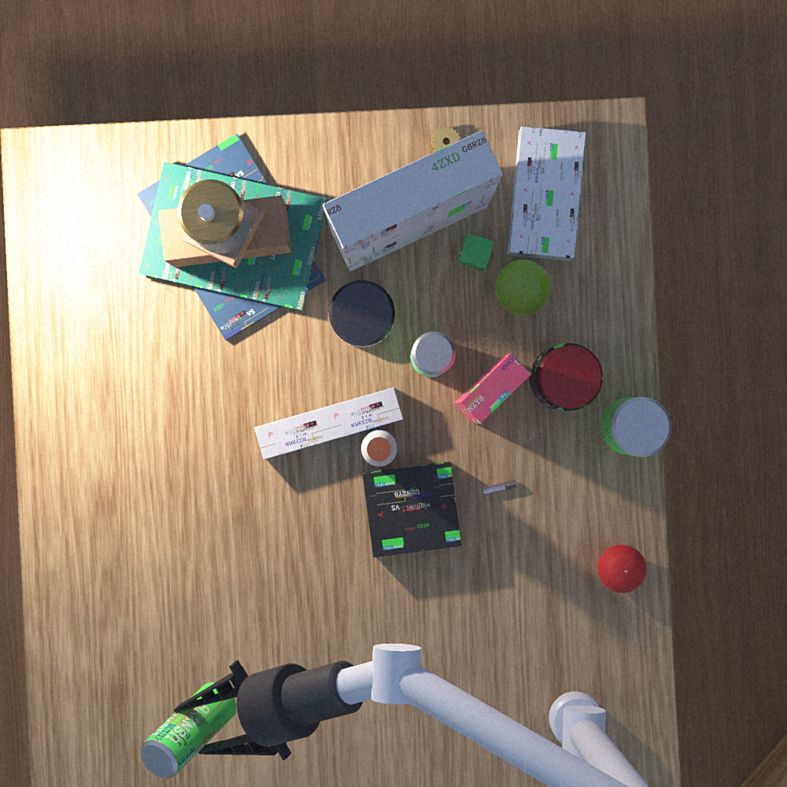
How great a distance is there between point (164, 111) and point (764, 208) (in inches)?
45.66

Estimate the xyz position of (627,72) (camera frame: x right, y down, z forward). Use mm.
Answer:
(447, -614, 2940)

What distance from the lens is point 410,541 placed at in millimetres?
1967

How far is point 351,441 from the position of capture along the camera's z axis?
200.2 centimetres

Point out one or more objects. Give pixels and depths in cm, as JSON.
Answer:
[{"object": "gear", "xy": [442, 136], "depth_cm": 199.2}, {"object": "box", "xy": [411, 509], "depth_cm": 196.7}]

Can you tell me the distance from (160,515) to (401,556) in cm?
31.8

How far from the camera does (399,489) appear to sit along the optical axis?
1968 millimetres

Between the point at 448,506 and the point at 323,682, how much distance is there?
362 mm

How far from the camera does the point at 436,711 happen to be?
63.11 inches

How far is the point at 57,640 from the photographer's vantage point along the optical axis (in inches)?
78.67

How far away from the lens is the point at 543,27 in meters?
2.940

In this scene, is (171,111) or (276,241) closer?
(276,241)

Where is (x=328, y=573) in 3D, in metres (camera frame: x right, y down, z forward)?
(-0.084, 0.234, 2.000)

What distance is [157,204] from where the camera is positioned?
198.0cm

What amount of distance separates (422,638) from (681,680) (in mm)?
1083

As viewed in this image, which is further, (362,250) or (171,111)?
(171,111)

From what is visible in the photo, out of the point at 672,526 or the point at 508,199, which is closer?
the point at 508,199

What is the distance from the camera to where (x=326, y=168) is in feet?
6.581
